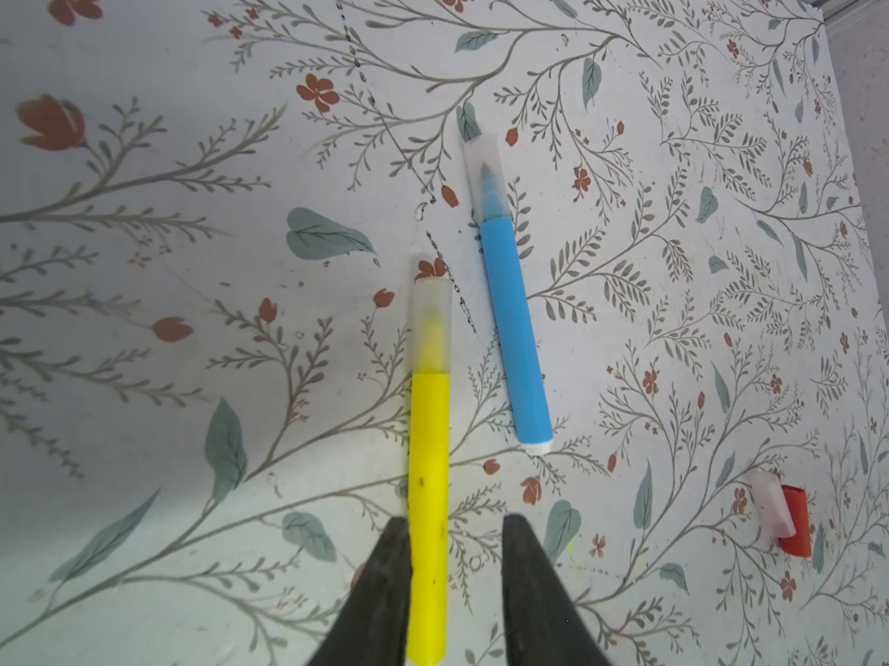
Prompt: Should I tell a person facing the camera to turn to their left from the loose cap at x=769, y=507 to find the yellow pen at x=430, y=452?
Response: no

Prompt: If a sonar at the camera pinged, whose echo would come back first, the loose cap at x=769, y=507 or the yellow pen at x=430, y=452?
Response: the yellow pen

Prompt: If I stand where the camera is, which way do I move my hand to go from the loose cap at x=769, y=507 to the yellow pen at x=430, y=452, left or right?
Response: left

Prompt: If this photo were rotated 180 degrees, which would then sit nearer the top edge, the yellow pen at x=430, y=452 or the blue pen at x=512, y=325?
Response: the yellow pen

